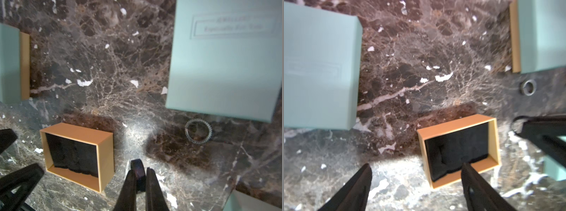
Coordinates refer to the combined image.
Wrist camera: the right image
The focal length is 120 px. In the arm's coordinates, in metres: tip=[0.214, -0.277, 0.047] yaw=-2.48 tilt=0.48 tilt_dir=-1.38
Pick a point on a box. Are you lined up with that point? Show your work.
Box: pixel (454, 127)
Spot straight below the gripper: (407, 150)
Offset right in the image ≈ 0.043 m
Offset up in the image ≈ 0.026 m
Image right, in the arm's axes = (cos(yaw), sin(yaw)) = (cos(-2.48), sin(-2.48)) = (-0.789, -0.614)
Image up, in the arm's axes = (-sin(yaw), cos(yaw)) = (0.614, -0.789)
Move = offset right * image right + offset up * image up = 0.043 * (-0.789, -0.614) + 0.026 * (0.614, -0.789) = (-0.018, -0.047) m
Goal = tip + move = (0.214, -0.277) + (-0.018, -0.047) = (0.196, -0.324) m
Distance to move = sqrt((-0.018)^2 + (-0.047)^2) = 0.050 m
Lined up (within 0.02 m)? 0.050 >= 0.02, so no
